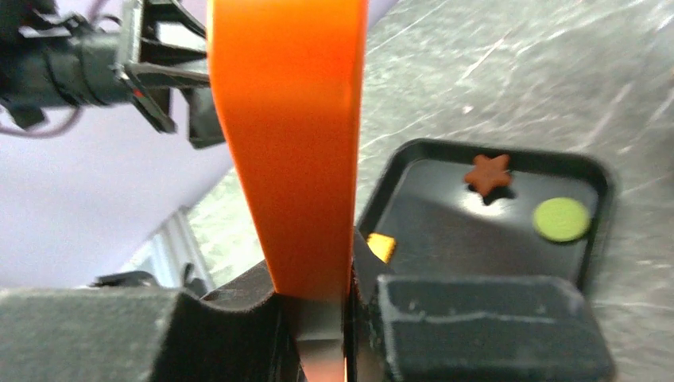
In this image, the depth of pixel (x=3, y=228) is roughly 536 millimeters.
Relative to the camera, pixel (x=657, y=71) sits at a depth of 364 millimeters.
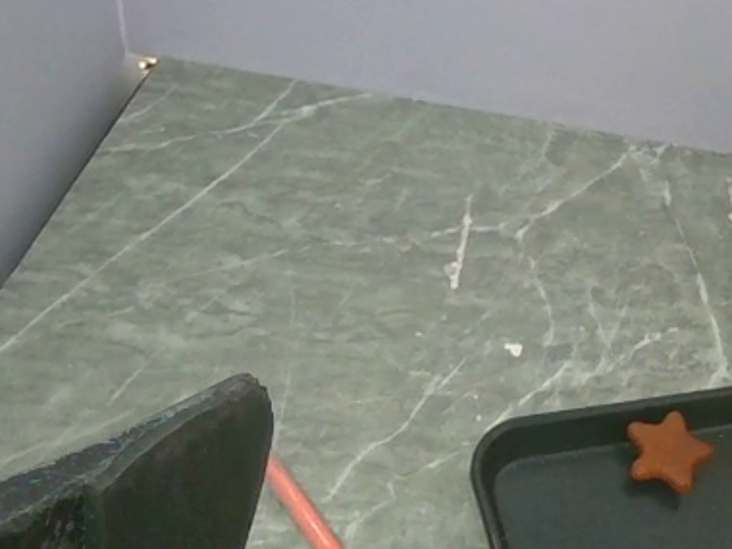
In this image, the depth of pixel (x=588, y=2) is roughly 652 millimeters.
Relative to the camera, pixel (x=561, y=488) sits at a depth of 471 millimeters.
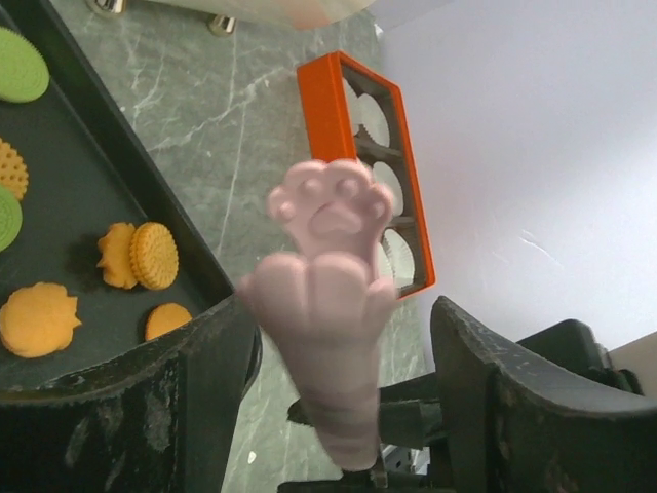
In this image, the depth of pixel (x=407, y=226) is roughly 690 millimeters.
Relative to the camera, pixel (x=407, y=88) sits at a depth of 842 millimeters.
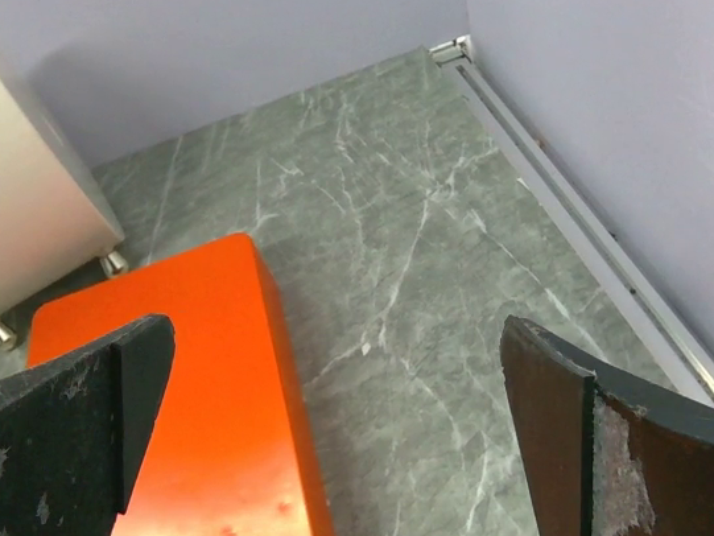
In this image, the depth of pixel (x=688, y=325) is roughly 465 millimeters.
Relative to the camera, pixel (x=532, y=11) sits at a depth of 533 millimeters.
